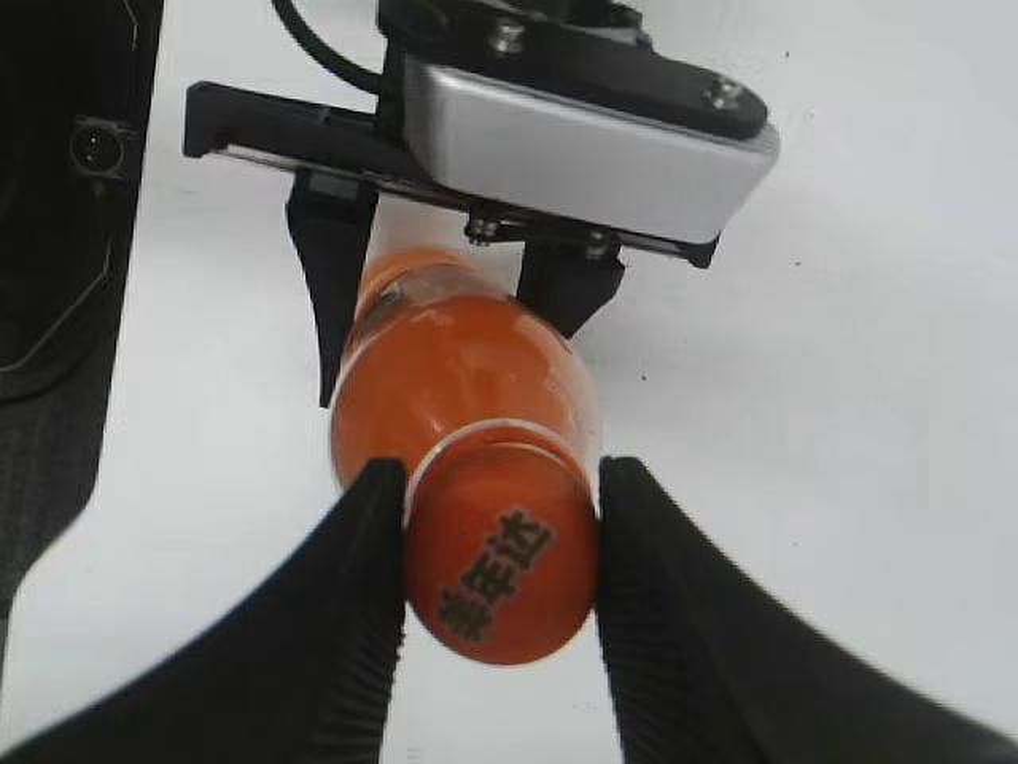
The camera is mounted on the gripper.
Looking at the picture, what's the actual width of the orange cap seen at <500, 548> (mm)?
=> 27
